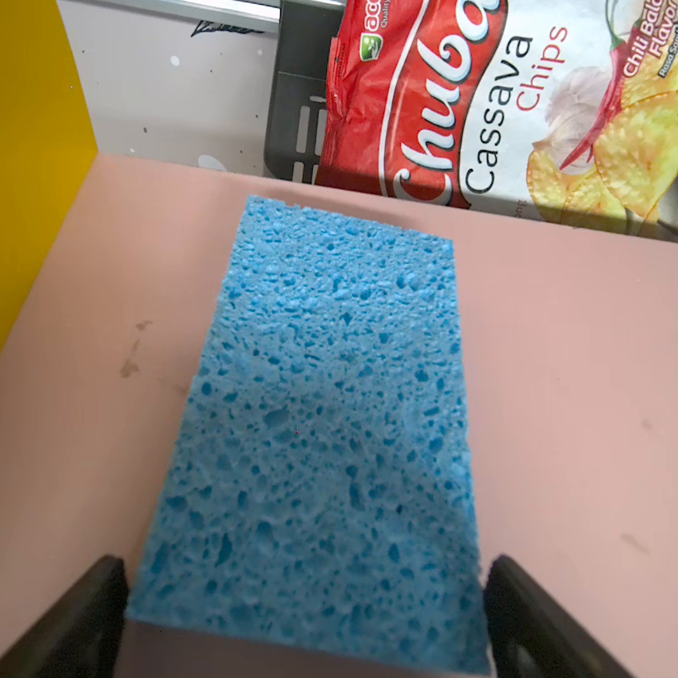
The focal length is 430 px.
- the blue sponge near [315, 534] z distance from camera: 9.4 cm.
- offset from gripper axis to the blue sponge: Right: 0.4 cm, up: 0.8 cm.
